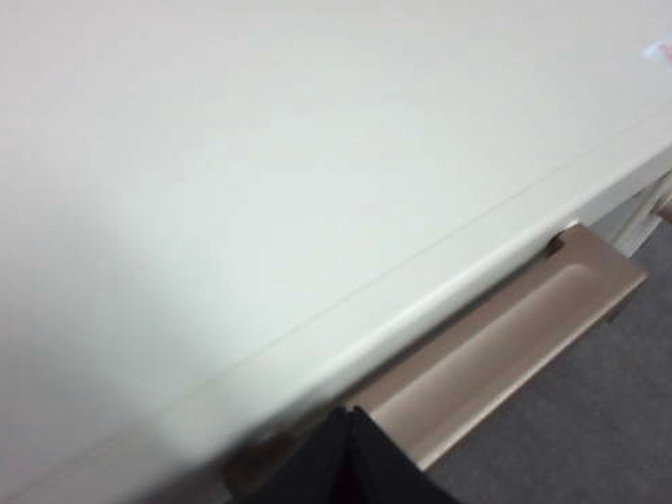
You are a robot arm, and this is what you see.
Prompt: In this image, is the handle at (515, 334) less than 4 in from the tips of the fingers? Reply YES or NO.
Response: YES.

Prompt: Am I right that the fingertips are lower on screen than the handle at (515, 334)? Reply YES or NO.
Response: YES.

